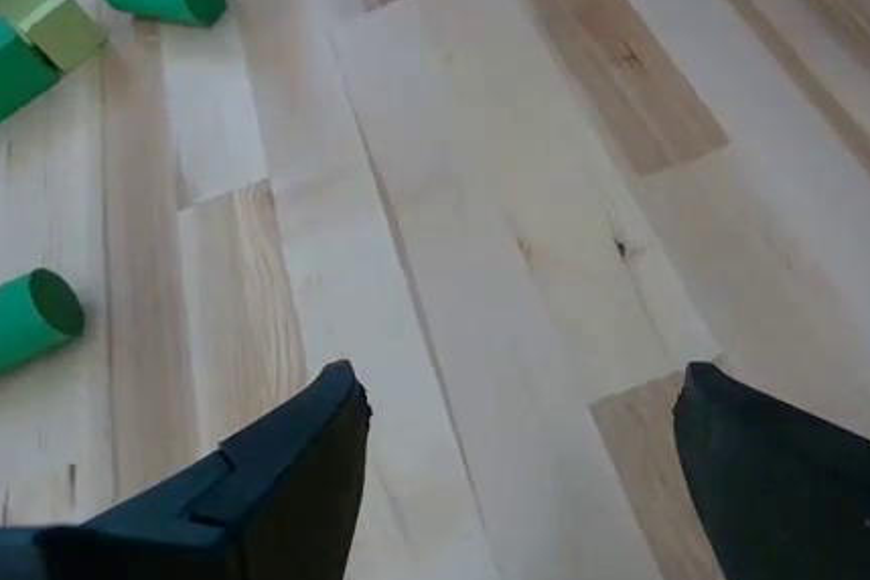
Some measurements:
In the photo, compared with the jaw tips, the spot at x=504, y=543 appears lower.
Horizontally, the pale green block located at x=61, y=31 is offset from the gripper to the left.
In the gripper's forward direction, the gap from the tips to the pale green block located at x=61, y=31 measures 26.6 centimeters.
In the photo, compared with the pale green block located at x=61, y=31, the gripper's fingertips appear lower.
